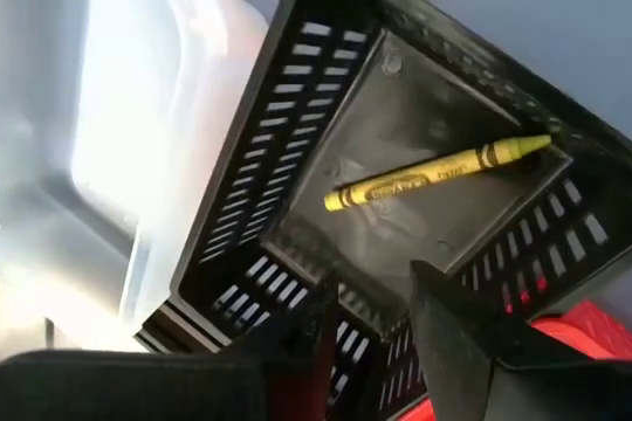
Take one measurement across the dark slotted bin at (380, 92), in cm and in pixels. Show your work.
Physical size ~ 11.5 cm
Opposite edges: (223, 148), (581, 298)
Size in pixels = sqrt((581 - 223)**2 + (298 - 148)**2) = 388 px
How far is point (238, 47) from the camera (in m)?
0.125
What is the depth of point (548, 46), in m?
0.124
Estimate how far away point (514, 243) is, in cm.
13.8
